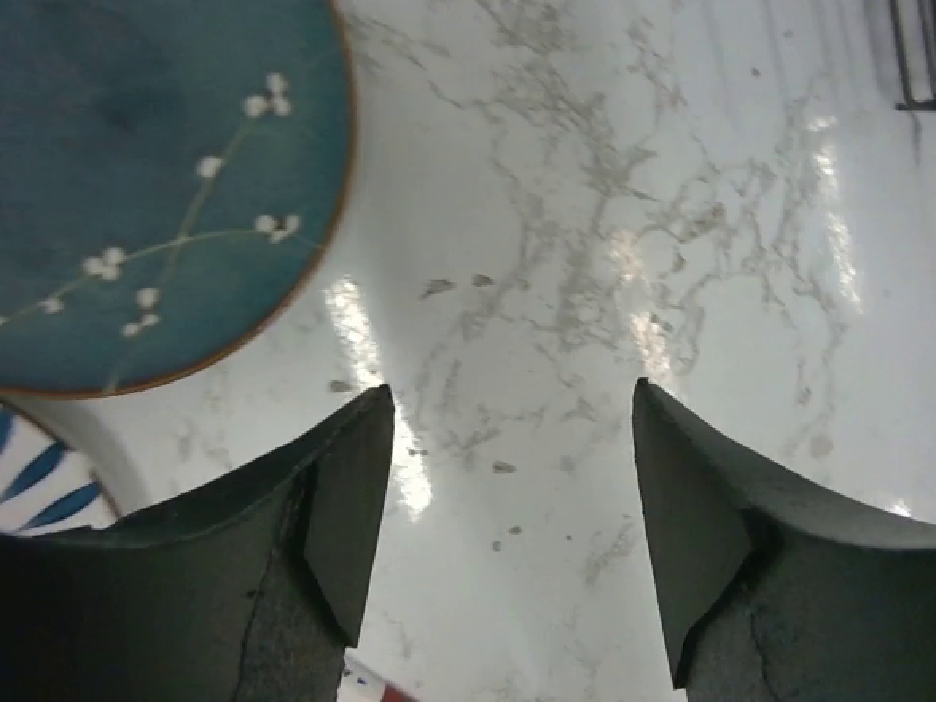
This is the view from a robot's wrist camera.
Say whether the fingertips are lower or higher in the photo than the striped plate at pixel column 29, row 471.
higher
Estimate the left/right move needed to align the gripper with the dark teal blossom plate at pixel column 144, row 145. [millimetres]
145 mm to the left
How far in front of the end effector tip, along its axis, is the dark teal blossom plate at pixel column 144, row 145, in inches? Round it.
5 in
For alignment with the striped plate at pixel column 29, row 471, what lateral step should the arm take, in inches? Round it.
8 in to the left
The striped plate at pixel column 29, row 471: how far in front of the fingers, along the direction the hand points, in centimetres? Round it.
4 cm
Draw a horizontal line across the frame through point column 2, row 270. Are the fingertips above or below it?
below
